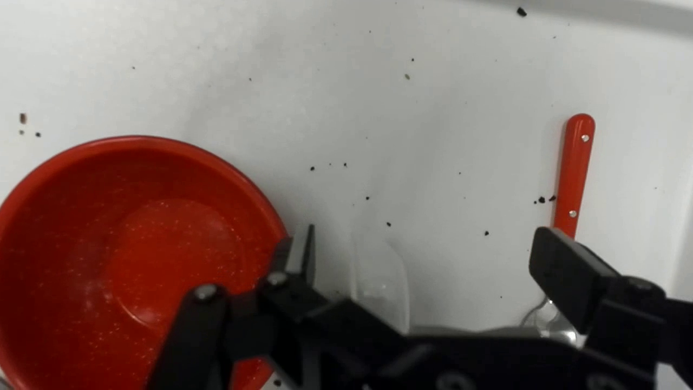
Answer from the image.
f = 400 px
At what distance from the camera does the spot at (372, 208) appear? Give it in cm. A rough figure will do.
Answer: about 27 cm
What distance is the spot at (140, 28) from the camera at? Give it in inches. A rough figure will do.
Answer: about 10 in
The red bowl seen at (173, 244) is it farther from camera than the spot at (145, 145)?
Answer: yes
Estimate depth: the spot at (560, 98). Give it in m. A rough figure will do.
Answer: about 0.27 m
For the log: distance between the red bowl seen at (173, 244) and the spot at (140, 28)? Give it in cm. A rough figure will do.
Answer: about 14 cm
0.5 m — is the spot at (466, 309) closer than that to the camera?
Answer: yes
